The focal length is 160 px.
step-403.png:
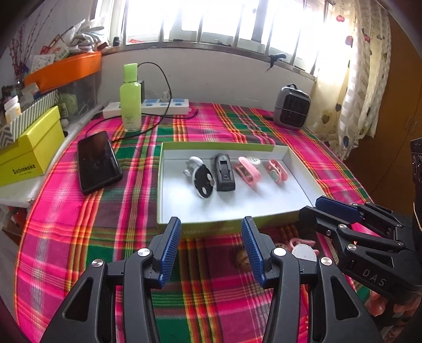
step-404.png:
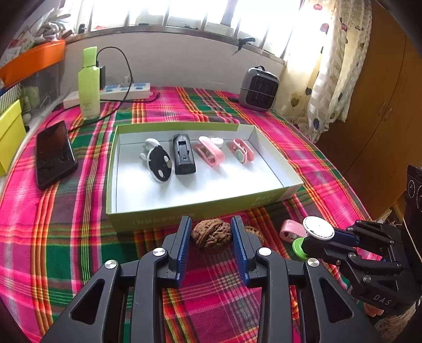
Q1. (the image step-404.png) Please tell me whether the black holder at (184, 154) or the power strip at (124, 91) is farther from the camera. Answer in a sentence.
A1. From the camera's viewpoint, the farther of the black holder at (184, 154) and the power strip at (124, 91) is the power strip.

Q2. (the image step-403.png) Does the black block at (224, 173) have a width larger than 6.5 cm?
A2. no

